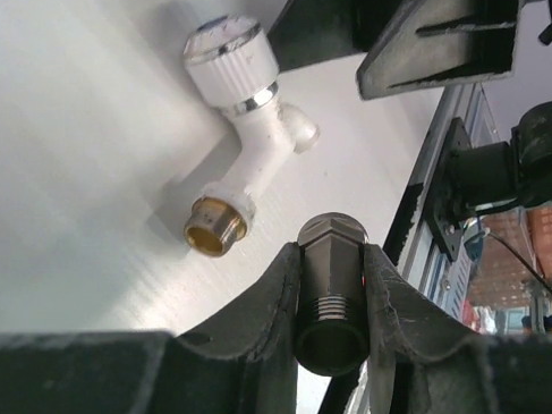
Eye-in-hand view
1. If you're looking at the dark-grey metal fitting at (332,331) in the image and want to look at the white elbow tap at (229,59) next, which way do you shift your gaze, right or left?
Left
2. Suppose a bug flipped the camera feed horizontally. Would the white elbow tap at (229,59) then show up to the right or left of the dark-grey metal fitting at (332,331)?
Right
